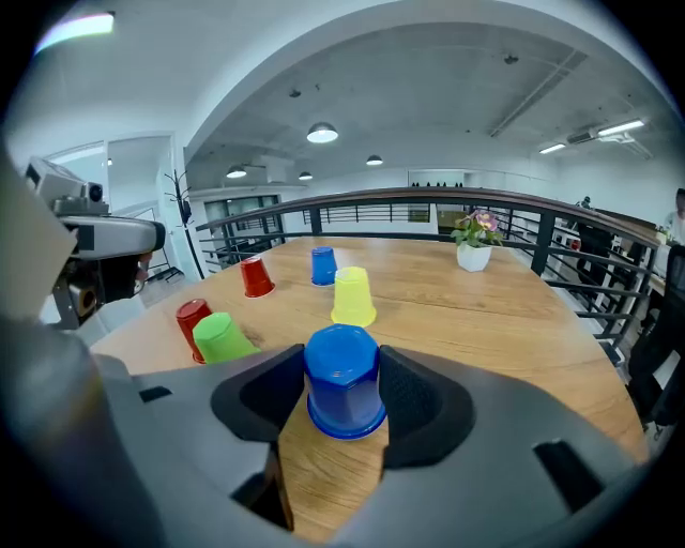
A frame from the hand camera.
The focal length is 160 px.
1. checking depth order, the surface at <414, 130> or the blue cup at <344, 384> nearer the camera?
The blue cup at <344, 384>.
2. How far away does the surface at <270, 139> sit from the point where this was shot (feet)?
Roughly 12.0 feet.
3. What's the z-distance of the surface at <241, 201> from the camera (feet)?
Roughly 16.6 feet.
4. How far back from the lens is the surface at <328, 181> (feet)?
Roughly 19.4 feet.
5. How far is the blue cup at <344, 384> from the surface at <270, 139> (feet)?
Roughly 18.4 feet.
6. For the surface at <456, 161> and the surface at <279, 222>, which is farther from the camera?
The surface at <279, 222>.
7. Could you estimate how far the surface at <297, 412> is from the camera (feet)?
Roughly 0.4 feet.
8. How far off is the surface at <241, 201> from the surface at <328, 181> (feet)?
Roughly 11.0 feet.
